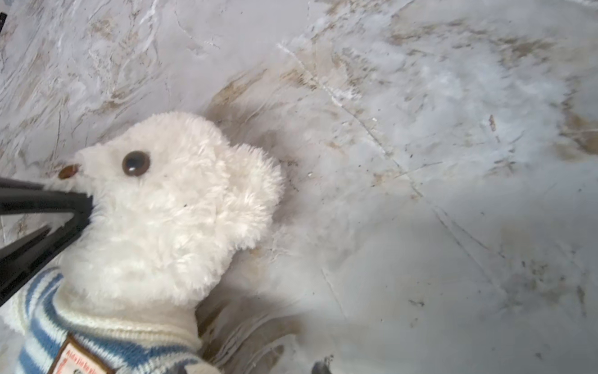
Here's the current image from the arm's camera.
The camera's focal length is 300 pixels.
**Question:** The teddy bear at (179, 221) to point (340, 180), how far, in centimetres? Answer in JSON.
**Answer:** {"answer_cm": 10.6}

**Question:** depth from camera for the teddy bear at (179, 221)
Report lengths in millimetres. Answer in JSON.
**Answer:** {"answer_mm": 164}

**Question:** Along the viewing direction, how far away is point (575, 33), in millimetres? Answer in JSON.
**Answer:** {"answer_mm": 194}

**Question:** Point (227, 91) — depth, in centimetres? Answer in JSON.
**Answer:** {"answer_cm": 27.0}

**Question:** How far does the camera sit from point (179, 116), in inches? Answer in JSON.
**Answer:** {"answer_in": 7.4}

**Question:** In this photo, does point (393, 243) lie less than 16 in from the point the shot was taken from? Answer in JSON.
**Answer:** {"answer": true}

